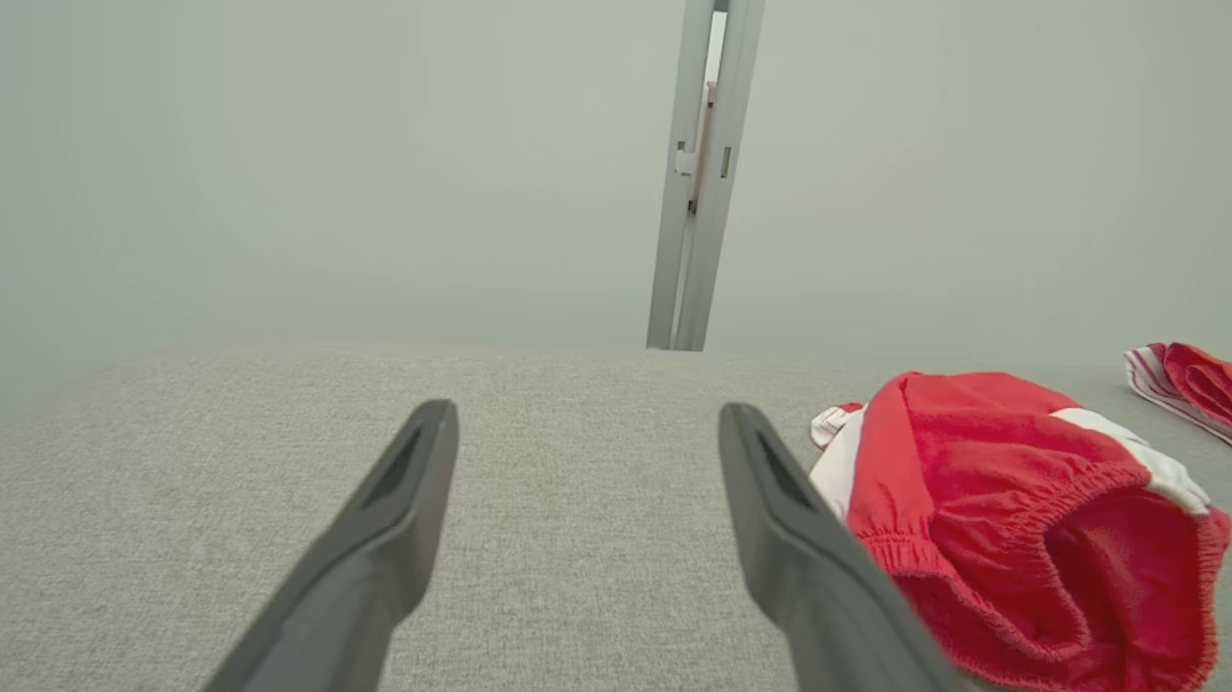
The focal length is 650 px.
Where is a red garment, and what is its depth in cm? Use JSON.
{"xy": [1044, 534], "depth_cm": 24.7}
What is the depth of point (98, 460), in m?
0.357
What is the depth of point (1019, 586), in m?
0.241
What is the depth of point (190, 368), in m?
0.467
